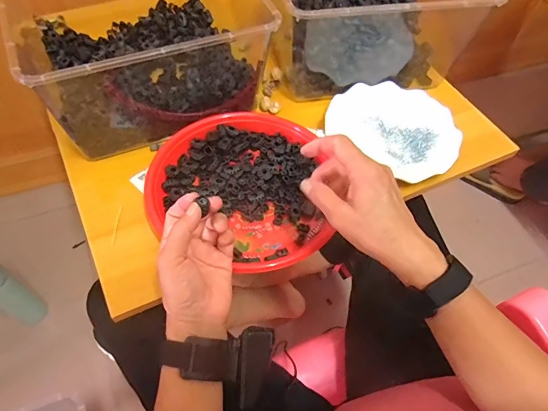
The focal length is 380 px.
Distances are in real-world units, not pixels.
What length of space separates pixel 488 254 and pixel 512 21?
841 millimetres

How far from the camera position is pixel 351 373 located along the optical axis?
1.758ft

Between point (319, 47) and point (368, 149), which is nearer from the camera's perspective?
point (368, 149)

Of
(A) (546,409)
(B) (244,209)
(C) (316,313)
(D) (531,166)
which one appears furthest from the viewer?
(D) (531,166)

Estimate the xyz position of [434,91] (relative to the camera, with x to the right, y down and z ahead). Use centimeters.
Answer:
(26.1, -18.2, 65.1)

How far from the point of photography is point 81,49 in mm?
613

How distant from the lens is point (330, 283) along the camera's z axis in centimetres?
98.1

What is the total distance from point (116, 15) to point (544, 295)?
31.23 inches

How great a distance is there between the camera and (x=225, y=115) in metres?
0.547

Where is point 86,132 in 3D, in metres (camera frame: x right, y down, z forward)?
(-0.230, -0.087, 0.474)

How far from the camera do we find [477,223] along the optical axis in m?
1.184

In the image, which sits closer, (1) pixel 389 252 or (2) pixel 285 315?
(1) pixel 389 252

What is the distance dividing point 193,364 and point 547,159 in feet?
3.800

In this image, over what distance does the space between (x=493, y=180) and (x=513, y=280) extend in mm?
301

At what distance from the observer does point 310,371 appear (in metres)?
0.554

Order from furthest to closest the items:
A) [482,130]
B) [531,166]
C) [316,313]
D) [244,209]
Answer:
1. [531,166]
2. [316,313]
3. [482,130]
4. [244,209]

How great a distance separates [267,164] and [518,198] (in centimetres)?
97.9

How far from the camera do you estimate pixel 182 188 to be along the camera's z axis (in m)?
0.486

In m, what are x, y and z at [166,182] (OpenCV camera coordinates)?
(-0.137, -0.027, 0.489)

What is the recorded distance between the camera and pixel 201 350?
0.320m

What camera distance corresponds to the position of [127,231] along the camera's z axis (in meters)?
0.461

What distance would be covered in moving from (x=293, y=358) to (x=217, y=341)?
0.262 metres

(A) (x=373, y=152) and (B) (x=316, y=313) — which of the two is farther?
(B) (x=316, y=313)
